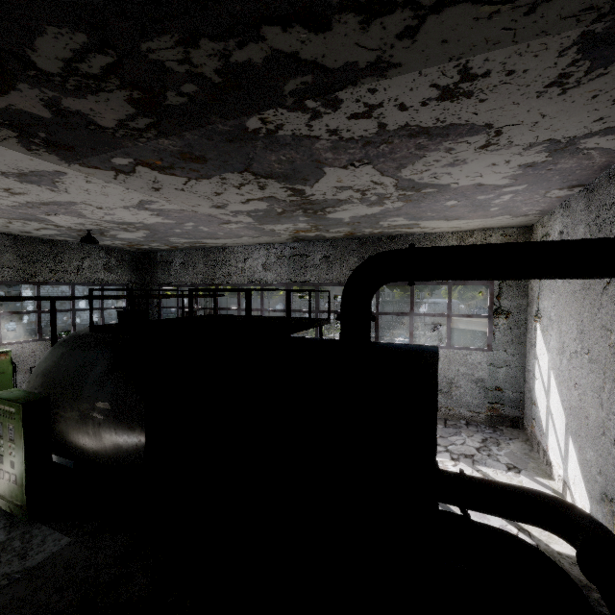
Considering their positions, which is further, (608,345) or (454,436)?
(454,436)

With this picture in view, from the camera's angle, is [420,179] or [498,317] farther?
[498,317]

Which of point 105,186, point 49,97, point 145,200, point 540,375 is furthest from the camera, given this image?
point 540,375

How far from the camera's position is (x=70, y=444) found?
662 centimetres

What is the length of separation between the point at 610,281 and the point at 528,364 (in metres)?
5.70

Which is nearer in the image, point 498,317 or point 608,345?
point 608,345

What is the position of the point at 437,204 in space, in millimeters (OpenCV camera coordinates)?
(3288, -2609, 7766)

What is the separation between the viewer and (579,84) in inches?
130

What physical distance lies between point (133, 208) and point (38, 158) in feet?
10.0

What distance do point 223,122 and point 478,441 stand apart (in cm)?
1065

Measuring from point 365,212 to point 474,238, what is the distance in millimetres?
4813

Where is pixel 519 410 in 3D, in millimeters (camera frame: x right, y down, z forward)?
(7273, 3546, 10555)

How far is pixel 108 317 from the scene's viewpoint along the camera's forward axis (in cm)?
3934

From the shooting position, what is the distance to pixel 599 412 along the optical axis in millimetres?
5652

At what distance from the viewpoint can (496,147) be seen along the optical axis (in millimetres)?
4734

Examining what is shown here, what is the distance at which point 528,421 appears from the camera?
9922 mm

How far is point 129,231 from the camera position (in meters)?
11.3

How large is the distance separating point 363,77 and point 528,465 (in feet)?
32.8

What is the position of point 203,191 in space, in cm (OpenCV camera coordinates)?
(-232, -258, 685)

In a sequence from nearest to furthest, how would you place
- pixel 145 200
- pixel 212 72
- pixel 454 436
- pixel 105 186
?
pixel 212 72 → pixel 105 186 → pixel 145 200 → pixel 454 436

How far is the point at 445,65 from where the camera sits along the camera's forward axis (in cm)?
304

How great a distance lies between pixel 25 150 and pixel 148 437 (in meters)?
5.11

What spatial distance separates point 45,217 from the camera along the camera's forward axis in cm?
928
